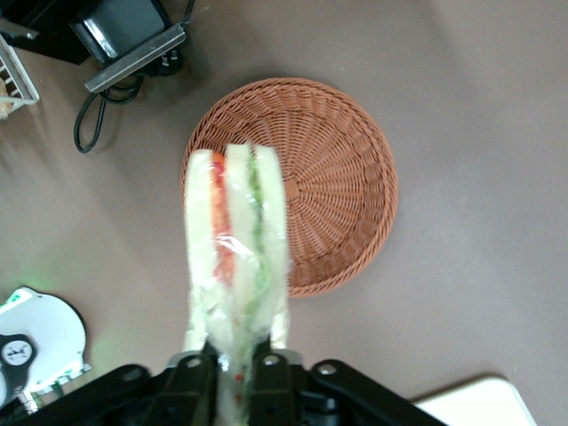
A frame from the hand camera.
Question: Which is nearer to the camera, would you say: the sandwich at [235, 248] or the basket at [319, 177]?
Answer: The sandwich.

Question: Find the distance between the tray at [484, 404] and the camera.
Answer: 523mm.

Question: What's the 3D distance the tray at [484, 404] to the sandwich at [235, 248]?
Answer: 574mm.

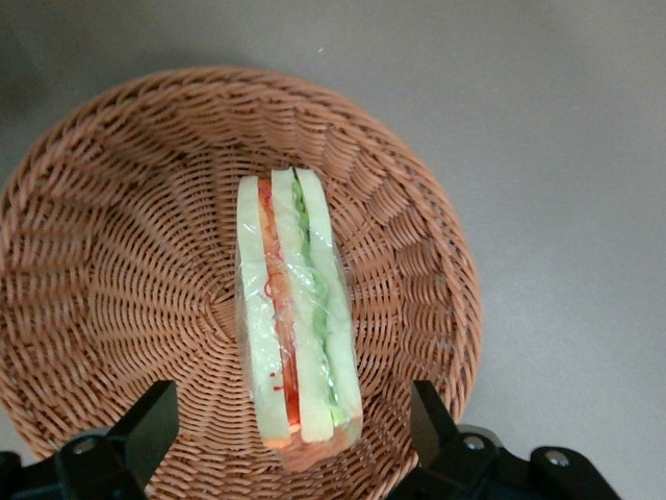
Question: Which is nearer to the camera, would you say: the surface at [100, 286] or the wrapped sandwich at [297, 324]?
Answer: The wrapped sandwich at [297, 324].

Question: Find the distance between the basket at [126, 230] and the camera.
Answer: 264mm.

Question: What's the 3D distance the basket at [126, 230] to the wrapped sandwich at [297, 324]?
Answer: 157mm.

